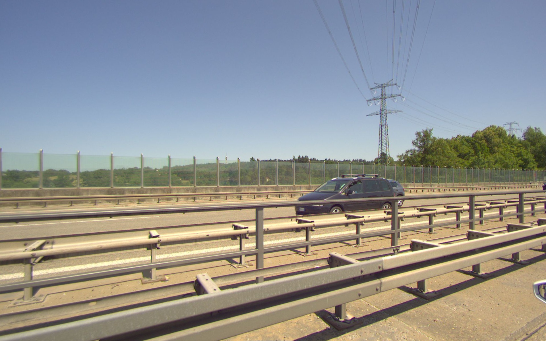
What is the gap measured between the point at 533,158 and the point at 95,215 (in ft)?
299

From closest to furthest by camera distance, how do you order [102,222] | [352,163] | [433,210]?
[433,210], [102,222], [352,163]

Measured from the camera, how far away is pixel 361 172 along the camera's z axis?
3352cm

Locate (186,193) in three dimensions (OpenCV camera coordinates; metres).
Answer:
(-6.93, 1.58, 21.77)

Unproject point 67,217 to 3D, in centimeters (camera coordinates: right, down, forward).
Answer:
(-873, 182, 1176)

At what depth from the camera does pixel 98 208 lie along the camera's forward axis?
51.9 ft

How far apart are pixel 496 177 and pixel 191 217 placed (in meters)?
60.5

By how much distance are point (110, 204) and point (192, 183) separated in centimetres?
628

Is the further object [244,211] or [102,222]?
[244,211]

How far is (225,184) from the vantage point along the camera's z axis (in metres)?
24.6

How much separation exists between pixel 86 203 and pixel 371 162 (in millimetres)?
29562

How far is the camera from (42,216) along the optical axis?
11997 millimetres

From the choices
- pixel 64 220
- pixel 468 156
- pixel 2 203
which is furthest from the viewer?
pixel 468 156

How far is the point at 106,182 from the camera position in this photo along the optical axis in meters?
20.3

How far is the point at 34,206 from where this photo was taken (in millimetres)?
16789

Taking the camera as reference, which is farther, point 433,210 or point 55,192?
point 55,192

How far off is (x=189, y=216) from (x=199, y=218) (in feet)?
3.61

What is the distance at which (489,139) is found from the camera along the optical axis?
254ft

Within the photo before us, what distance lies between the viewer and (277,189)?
26.0 m

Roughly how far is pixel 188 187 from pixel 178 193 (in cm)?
156

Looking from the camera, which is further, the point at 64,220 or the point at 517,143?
the point at 517,143

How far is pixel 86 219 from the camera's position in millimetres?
11115

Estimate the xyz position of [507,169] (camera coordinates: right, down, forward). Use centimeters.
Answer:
(4525, -57, 5446)
